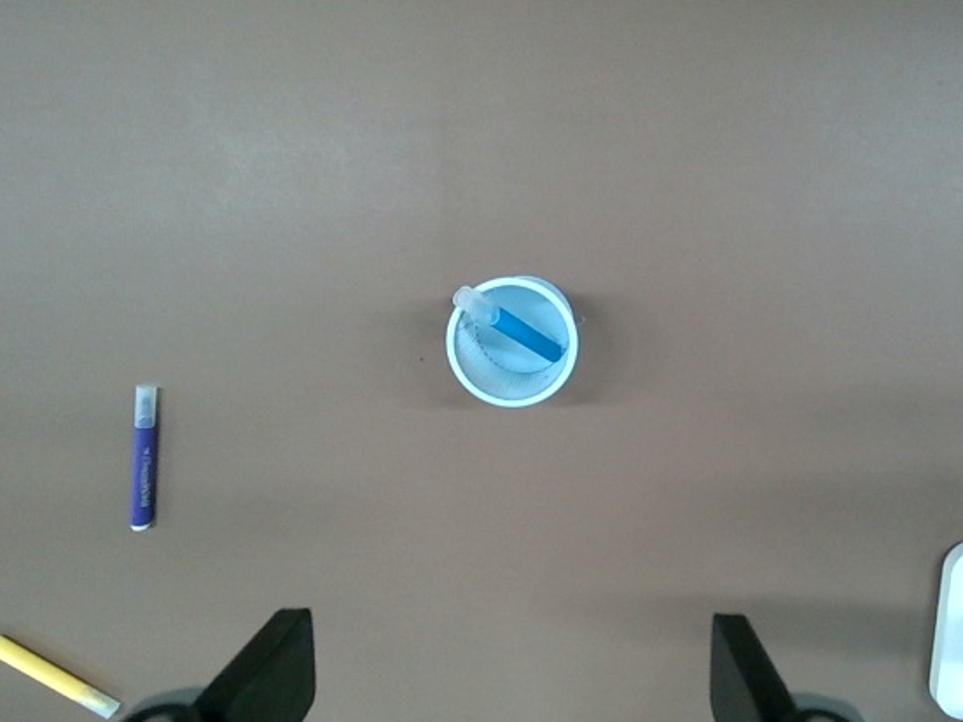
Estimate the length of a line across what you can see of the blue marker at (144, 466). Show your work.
Real size ≈ 12.9 cm
Edge pixels: (142, 529), (147, 385)
Size in pixels = √((147 − 142)² + (529 − 385)²) = 144 px
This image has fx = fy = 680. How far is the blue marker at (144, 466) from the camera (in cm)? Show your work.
Depth = focal length × real size / size in pixels = 680 × 12.9 / 144 = 60.9 cm
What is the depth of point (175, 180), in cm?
54.5
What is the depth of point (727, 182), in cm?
52.9
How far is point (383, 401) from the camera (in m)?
0.574
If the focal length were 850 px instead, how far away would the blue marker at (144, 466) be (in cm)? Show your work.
Depth = focal length × real size / size in pixels = 850 × 12.9 / 144 = 76.1 cm
